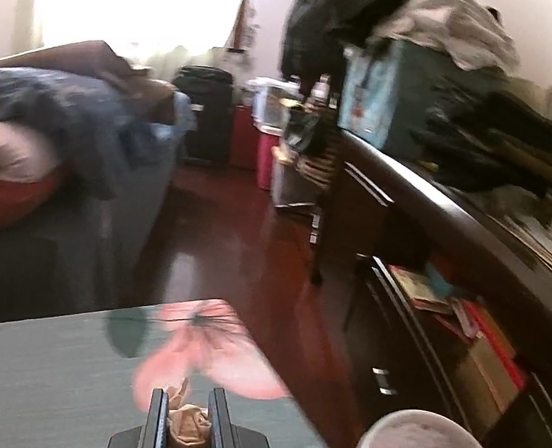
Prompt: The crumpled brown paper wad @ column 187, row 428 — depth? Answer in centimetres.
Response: Its depth is about 10.1 cm.

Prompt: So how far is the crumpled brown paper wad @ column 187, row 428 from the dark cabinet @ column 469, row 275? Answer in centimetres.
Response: Around 64.1 cm.

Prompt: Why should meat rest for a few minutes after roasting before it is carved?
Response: Resting lets the juices settle back through the meat so it stays moist when cut.

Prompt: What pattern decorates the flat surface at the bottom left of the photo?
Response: A large pink flower

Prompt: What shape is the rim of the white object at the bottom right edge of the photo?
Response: Round

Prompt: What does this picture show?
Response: It shows a cluttered room with a dark reddish floor, a fabric-covered piece of furniture on the left, a dark wooden desk piled with items on the right, and a gripper holding a crumpled tan object in front.

